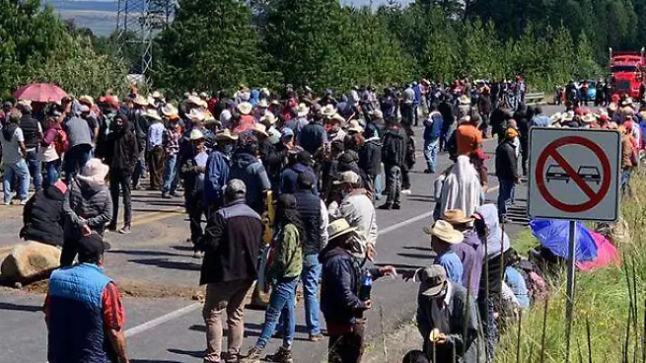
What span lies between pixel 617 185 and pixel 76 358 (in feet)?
14.3

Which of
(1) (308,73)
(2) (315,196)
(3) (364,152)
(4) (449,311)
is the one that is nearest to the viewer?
(4) (449,311)

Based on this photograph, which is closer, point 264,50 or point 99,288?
point 99,288

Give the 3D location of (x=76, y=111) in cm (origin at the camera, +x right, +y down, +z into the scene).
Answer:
(-430, -121, 2152)

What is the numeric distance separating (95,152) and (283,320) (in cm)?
1071

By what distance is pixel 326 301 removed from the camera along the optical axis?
10633 millimetres

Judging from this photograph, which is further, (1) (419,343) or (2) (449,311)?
(1) (419,343)

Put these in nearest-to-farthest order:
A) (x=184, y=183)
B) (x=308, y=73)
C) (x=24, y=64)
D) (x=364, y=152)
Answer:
(x=184, y=183) < (x=364, y=152) < (x=24, y=64) < (x=308, y=73)

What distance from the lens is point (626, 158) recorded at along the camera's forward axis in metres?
21.1

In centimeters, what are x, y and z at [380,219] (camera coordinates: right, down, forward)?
(99, 66, 2156)

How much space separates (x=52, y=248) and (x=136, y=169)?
993 cm

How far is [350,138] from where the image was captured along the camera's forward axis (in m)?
19.0

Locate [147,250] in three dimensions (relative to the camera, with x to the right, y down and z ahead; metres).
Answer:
(-2.54, 0.99, 17.87)

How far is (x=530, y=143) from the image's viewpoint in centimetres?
981

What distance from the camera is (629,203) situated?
19772mm

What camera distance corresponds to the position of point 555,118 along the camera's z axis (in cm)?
2959

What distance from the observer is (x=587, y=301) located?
1294cm

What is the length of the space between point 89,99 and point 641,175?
1146cm

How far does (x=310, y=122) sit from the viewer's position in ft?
75.5

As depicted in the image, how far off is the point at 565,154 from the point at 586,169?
196mm

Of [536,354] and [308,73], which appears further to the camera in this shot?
[308,73]

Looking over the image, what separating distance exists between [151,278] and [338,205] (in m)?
3.55

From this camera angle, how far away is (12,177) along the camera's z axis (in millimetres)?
22905
